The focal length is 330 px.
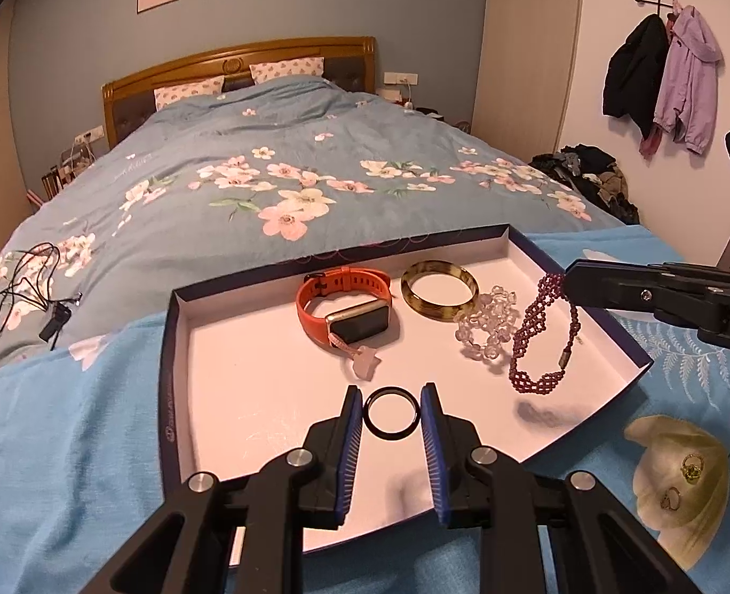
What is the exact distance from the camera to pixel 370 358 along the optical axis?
0.667 ft

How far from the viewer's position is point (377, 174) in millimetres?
744

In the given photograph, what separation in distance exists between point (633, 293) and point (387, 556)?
15.9 cm

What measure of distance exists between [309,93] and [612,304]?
5.816ft

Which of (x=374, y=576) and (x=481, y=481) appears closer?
(x=481, y=481)

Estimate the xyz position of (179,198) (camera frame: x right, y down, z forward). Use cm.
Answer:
(-32.2, -17.1, 48.4)

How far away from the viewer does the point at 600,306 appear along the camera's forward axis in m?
0.117

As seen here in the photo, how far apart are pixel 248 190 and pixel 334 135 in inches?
23.91

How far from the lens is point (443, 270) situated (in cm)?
27.5

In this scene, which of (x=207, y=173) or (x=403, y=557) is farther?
(x=207, y=173)

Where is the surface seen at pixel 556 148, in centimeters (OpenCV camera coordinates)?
(113.8, -92.4, 160.3)

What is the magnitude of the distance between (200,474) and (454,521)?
0.064 m

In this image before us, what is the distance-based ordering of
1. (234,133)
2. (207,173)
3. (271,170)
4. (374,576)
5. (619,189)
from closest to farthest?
(374,576), (207,173), (271,170), (234,133), (619,189)

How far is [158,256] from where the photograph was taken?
38.5 centimetres

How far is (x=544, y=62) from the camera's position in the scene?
1416 millimetres

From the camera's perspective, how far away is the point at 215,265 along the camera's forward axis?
0.389 meters

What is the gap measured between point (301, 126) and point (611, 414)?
1.263 metres

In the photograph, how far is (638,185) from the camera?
45.08 inches

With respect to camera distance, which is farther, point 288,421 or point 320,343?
point 320,343

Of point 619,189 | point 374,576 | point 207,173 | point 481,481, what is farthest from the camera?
point 619,189

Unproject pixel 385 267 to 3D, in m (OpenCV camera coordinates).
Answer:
(0.016, -0.024, 0.263)

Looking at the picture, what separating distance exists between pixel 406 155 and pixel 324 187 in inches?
15.07

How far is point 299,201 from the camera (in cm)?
49.7
